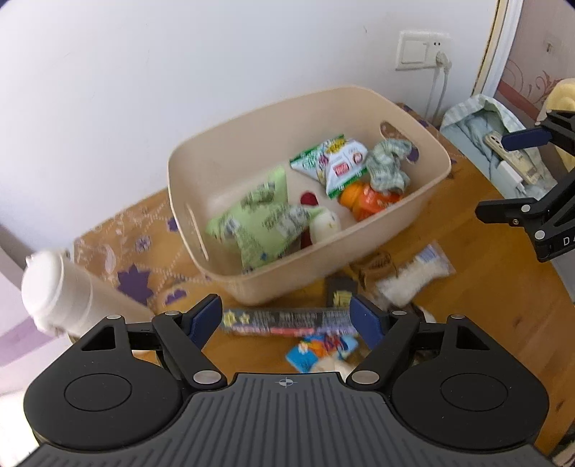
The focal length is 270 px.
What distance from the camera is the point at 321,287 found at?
1.038ft

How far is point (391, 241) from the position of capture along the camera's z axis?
34.0cm

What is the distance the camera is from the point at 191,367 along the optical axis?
6.5 centimetres

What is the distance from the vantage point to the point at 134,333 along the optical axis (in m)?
0.082

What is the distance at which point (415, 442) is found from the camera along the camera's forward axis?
0.038m

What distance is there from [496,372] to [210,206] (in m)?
0.395

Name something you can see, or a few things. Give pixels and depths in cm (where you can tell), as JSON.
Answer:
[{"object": "long dark printed stick pack", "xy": [284, 320], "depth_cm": 28.6}, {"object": "blue-and-orange wrapper", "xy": [320, 350]}, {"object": "red label", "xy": [334, 163], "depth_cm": 36.3}, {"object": "wooden table", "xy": [485, 287], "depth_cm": 28.0}, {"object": "bunched grey-green checked cloth", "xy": [388, 165]}, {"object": "small black-and-yellow packet", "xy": [340, 287], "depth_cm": 30.9}]

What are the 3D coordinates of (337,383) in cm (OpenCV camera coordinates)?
(1.2, 3.5, 5.9)

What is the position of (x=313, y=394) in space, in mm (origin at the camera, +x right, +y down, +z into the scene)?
(6, 36, 56)

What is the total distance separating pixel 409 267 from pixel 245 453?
0.320m

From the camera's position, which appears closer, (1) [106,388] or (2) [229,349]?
(1) [106,388]

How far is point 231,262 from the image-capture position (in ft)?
1.105

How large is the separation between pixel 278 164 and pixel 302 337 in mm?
269

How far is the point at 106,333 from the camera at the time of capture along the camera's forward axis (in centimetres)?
7.7

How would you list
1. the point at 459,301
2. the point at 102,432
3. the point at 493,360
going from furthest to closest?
the point at 459,301 → the point at 493,360 → the point at 102,432

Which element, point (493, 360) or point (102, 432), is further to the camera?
point (493, 360)

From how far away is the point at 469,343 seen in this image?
0.073 m
